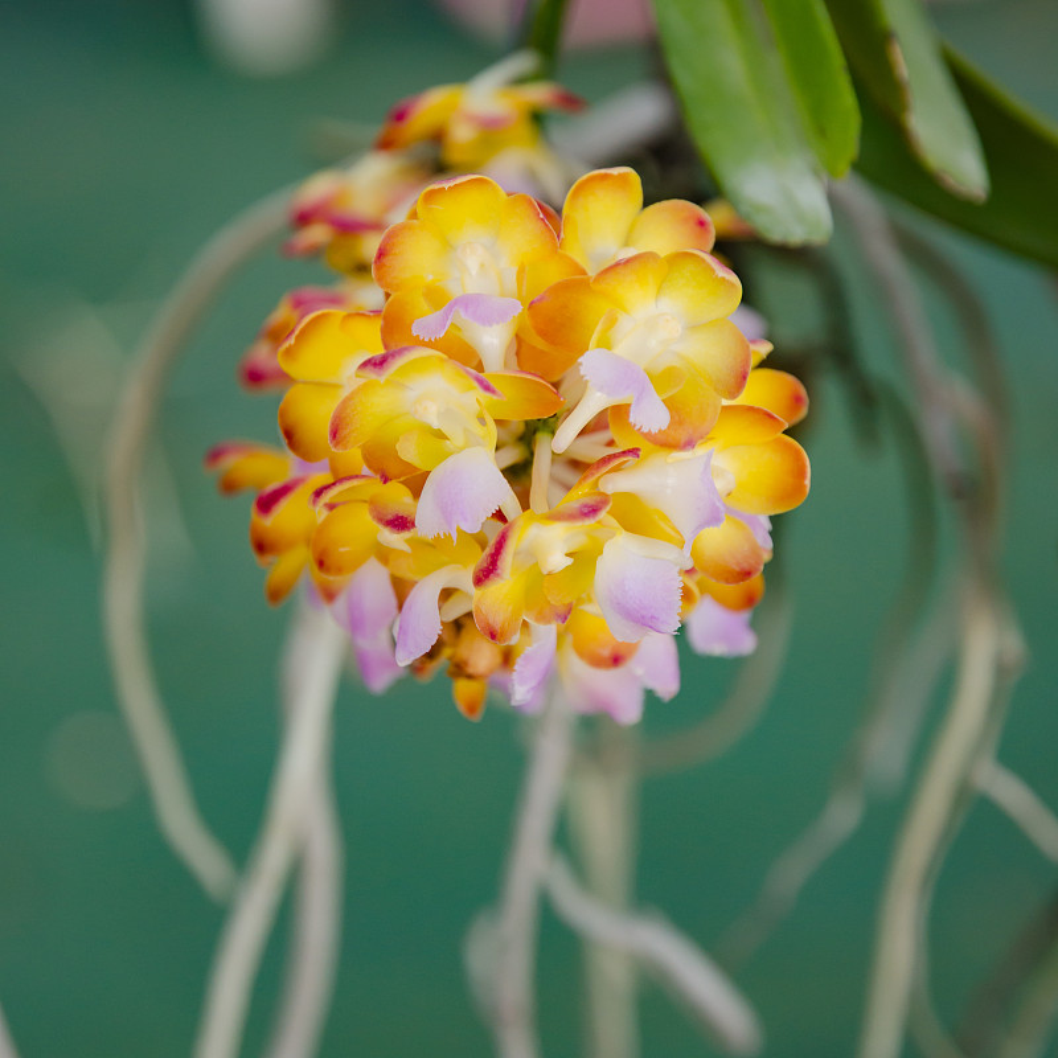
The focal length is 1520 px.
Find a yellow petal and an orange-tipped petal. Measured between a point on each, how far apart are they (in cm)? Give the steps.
Yellow petal: pixel (331, 345), depth: about 19.8 cm
Orange-tipped petal: pixel (681, 417), depth: about 19.1 cm
Offset in the image plane: about 4.6 cm
Depth offset = 19.8 - 19.1 = 0.7 cm
Distance = sqrt(offset in the image plane^2 + depth offset^2) = sqrt(4.6^2 + 0.7^2) = 4.7 cm
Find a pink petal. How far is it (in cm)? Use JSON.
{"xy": [675, 489], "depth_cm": 19.0}
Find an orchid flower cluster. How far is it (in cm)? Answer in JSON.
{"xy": [515, 415], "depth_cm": 19.1}
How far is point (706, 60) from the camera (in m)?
0.23
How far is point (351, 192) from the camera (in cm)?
27.1
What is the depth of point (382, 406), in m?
0.19
